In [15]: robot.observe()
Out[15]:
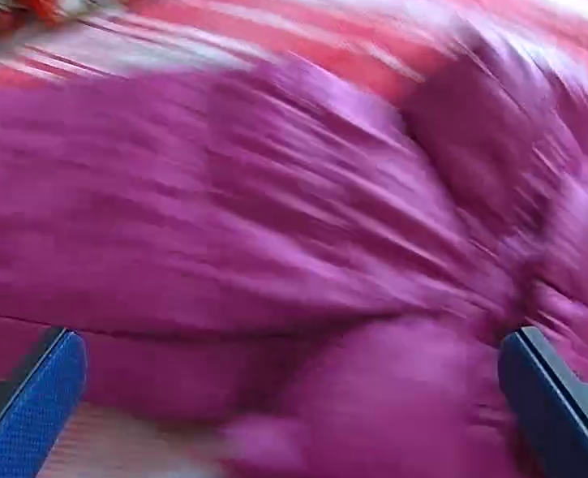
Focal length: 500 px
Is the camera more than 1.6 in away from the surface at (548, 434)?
Yes.

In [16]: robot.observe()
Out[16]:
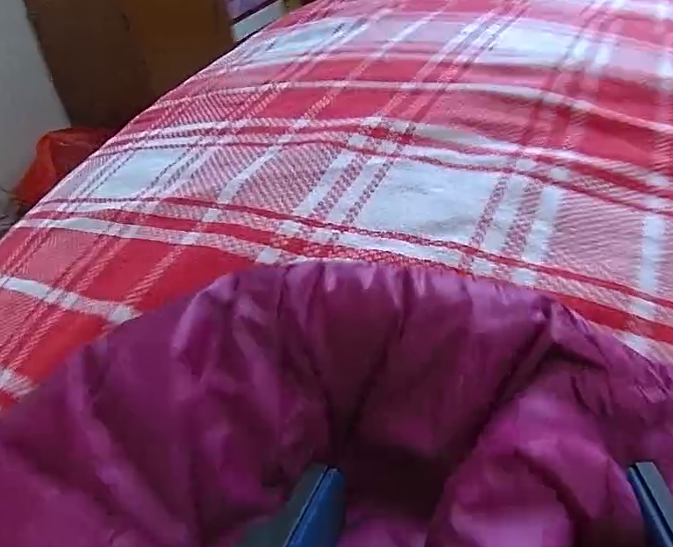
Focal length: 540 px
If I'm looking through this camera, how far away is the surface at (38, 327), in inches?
7.6 in.

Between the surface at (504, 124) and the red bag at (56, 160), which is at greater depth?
The red bag at (56, 160).

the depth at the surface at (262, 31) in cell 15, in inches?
11.3 in.

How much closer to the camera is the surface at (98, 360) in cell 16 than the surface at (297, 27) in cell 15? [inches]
6.5 in.

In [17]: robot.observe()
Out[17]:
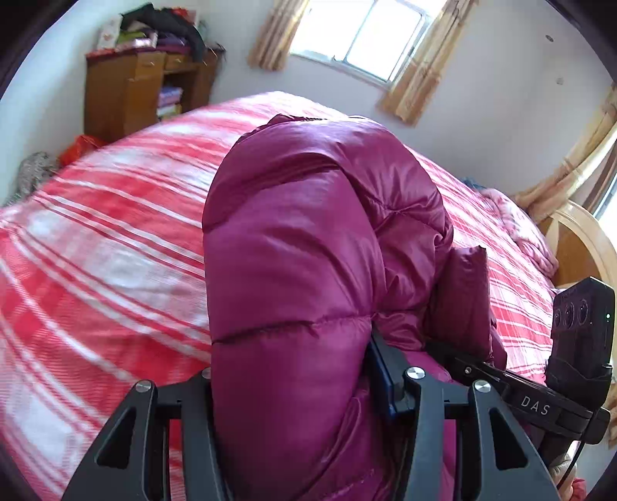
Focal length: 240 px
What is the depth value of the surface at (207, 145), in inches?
11.0 in.

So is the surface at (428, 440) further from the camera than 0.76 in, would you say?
Yes.

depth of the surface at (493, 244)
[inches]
24.6 in.

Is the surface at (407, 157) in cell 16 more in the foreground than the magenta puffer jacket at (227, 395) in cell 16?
No.

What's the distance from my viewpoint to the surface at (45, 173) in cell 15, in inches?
7.6 in.

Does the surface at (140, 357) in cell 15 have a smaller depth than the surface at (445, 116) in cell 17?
Yes.

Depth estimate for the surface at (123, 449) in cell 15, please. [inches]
5.9 in.

